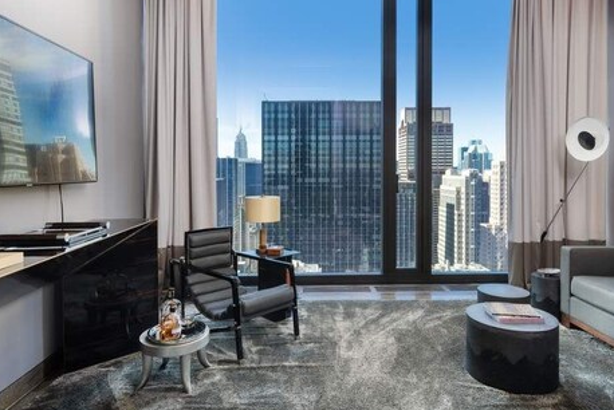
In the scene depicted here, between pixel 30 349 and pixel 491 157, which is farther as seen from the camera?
pixel 491 157

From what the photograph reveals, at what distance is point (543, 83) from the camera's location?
12.7 ft

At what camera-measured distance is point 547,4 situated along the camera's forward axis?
3.78 metres

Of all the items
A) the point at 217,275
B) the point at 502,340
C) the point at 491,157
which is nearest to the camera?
the point at 502,340

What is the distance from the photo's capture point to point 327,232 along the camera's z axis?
14.6ft

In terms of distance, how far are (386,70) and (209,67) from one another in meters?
1.80

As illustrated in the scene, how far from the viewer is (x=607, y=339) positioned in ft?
9.10

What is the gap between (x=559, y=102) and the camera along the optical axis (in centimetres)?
385

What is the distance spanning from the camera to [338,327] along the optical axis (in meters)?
3.21

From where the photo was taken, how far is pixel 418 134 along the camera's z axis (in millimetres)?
4261

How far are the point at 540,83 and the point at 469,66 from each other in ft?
2.35

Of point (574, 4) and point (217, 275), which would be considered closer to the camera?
point (217, 275)

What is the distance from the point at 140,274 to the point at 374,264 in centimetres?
247

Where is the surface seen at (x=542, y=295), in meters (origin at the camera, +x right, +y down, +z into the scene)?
(1.92, 0.73, 3.32)

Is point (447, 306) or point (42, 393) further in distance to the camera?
point (447, 306)

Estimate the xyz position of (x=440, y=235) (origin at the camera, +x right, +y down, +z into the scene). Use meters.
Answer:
(1.43, 0.31, 4.35)

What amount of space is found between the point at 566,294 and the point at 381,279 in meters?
1.72

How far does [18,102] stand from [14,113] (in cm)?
7

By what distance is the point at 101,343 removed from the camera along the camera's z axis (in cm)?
265

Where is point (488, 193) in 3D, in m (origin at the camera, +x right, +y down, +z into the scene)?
(1.93, -0.13, 4.28)

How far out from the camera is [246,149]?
14.2ft

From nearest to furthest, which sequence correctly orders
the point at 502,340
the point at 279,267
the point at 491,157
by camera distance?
the point at 502,340
the point at 279,267
the point at 491,157

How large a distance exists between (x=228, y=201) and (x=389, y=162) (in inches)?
68.5
